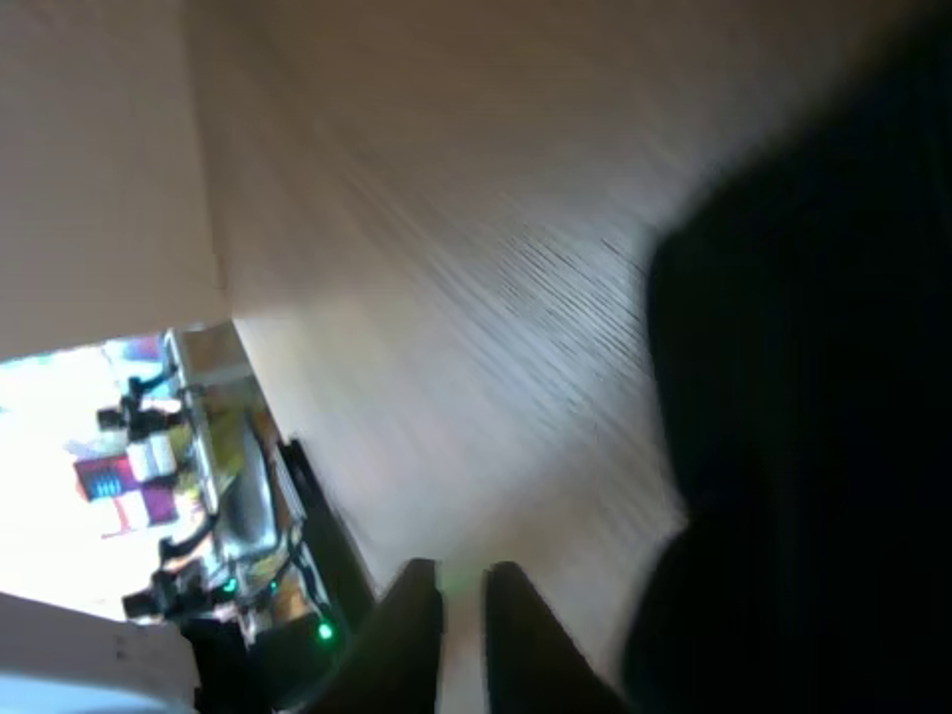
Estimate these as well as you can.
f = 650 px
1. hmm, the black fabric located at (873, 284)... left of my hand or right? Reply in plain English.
To grasp the black fabric located at (873, 284), the jaws have to slide right.
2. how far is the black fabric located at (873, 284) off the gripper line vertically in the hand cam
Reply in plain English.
The tool-frame vertical offset from the gripper line to the black fabric located at (873, 284) comes out to 3.7 cm up.
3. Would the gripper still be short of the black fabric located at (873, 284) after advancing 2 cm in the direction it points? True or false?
true
